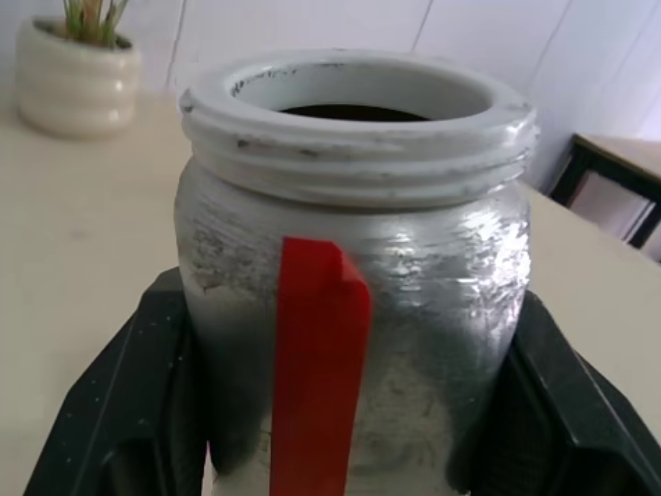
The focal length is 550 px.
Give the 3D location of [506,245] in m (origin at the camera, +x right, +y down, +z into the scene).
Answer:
(0.020, 0.000, 0.065)

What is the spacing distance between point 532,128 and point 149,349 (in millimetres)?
52

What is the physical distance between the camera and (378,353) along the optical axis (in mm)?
61

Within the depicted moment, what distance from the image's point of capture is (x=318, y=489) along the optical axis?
69 mm

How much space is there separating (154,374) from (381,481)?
0.031m

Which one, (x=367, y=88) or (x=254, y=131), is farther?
(x=367, y=88)

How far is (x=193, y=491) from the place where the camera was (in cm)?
7.1

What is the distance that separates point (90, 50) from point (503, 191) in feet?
1.588

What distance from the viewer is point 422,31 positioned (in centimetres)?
88.5

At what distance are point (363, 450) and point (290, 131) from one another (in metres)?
0.039

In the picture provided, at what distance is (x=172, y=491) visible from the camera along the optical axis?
61 mm

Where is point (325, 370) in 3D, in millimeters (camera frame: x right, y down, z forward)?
(-1, 14, 61)

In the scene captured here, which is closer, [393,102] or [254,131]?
[254,131]

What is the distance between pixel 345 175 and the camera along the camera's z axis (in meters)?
0.056

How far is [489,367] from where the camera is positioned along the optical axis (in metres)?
0.067

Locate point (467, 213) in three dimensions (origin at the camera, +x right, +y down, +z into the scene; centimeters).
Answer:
(1.5, -0.4, 6.2)

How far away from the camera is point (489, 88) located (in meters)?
0.073

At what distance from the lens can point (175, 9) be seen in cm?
63.3

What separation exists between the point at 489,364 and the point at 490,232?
0.016m

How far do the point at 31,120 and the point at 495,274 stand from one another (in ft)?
1.607

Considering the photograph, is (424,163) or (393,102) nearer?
(424,163)
